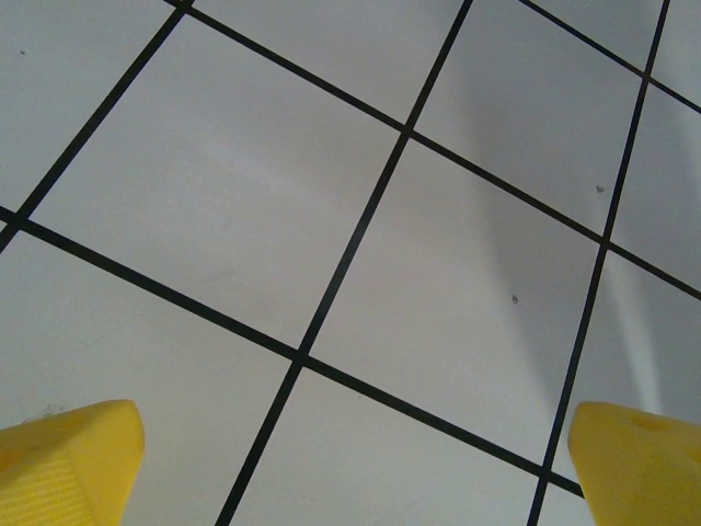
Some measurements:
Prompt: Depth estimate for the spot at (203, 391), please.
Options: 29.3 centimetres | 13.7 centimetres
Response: 13.7 centimetres

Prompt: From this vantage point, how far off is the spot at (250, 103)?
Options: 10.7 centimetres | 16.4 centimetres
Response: 16.4 centimetres

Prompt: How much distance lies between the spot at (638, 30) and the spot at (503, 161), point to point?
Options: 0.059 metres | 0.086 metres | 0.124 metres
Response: 0.124 metres

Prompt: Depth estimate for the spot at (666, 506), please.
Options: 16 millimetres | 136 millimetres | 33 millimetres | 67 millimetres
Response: 67 millimetres

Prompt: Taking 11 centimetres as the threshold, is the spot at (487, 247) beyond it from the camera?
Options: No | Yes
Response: Yes

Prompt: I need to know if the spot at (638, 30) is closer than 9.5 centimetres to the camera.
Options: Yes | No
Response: No

